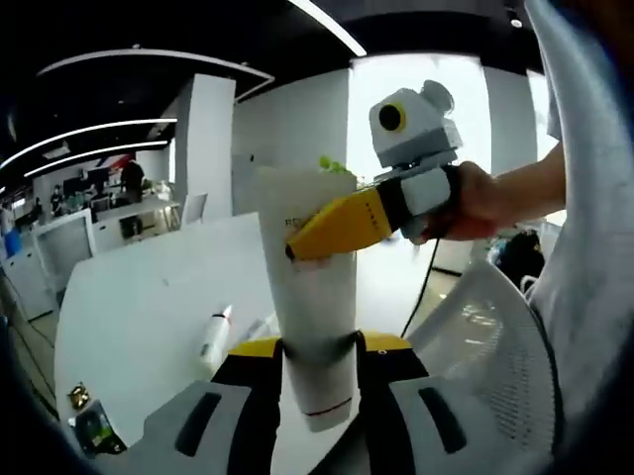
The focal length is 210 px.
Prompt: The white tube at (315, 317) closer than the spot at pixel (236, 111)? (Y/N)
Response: Y.

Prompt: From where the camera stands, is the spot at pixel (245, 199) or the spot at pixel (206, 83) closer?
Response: spot at pixel (206, 83)

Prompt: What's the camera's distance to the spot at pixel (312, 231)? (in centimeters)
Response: 8.9

